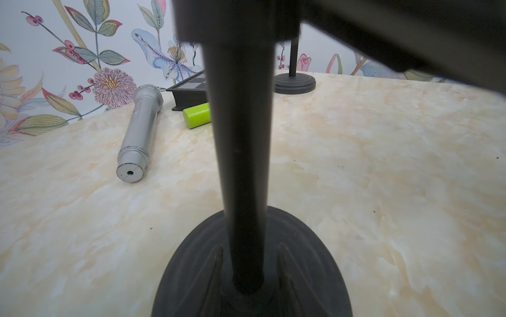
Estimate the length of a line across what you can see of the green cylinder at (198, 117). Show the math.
Actual size ≈ 3.1 cm
Opposite edges: (195, 106), (200, 125)
Size in pixels = √((200 − 195)² + (125 − 106)²) = 20 px
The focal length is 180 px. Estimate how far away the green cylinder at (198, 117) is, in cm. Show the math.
Distance from the camera = focal length × actual size ÷ size in pixels = 180 × 3.1 ÷ 20 = 27.9 cm
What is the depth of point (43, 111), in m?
0.332
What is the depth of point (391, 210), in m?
0.157
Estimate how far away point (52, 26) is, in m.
0.314
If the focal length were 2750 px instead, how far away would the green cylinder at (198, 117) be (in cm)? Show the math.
Distance from the camera = focal length × actual size ÷ size in pixels = 2750 × 3.1 ÷ 20 = 426.2 cm
